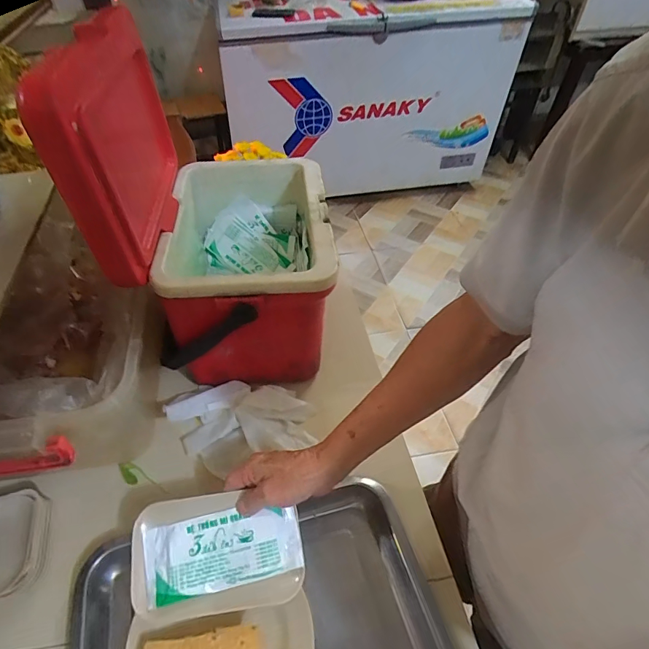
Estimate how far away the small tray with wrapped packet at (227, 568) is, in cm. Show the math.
Edges: (130, 560), (304, 560)
Physical size ≈ 17.1 cm
Size in pixels = 304 − 130 = 174 px
Focal length ≈ 410 px
Depth = focal length × physical size ÷ size in pixels = 410 × 17.1 ÷ 174 = 40.3 cm
